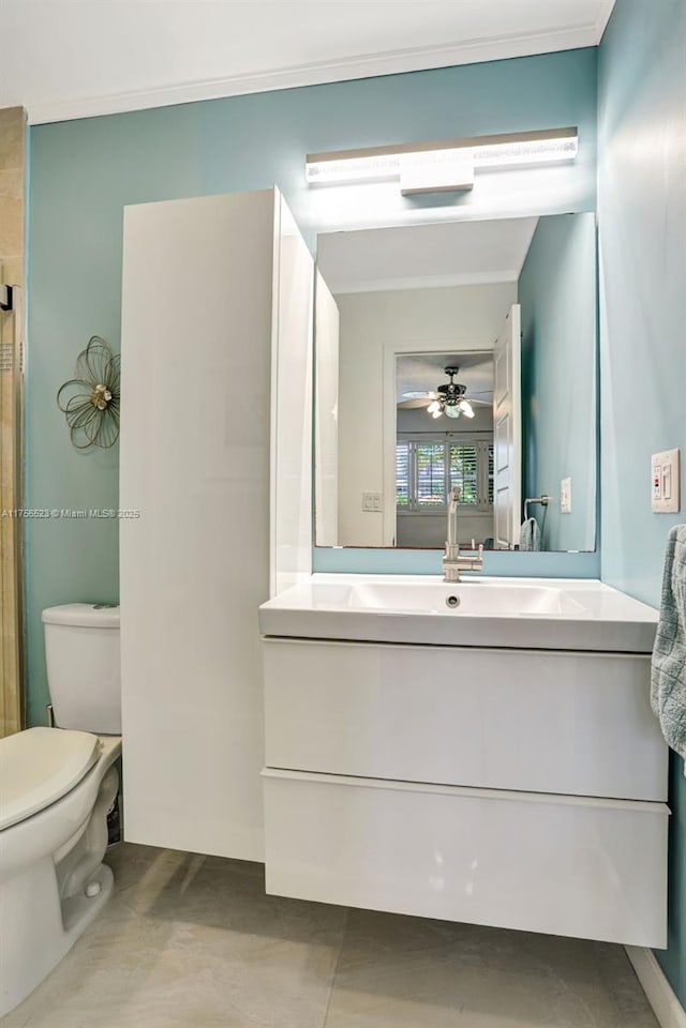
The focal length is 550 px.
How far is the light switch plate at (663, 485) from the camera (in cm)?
110.4
